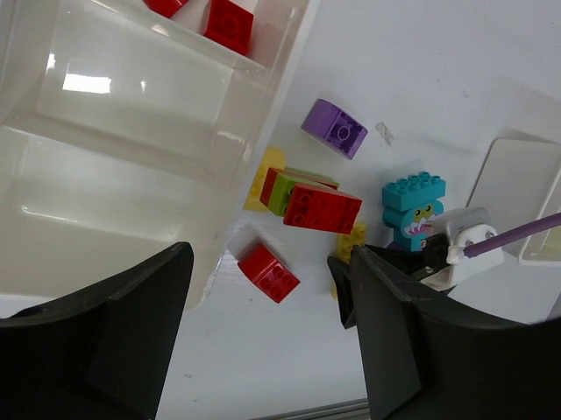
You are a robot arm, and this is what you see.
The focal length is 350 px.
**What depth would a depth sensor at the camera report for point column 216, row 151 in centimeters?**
Roughly 27.4 cm.

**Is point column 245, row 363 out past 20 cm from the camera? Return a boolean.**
True

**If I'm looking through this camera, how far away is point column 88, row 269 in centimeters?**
Roughly 23.1 cm.

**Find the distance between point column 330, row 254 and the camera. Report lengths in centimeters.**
Roughly 39.3 cm.

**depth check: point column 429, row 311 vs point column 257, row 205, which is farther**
Point column 257, row 205.

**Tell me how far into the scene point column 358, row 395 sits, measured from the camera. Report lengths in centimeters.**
Roughly 51.7 cm.

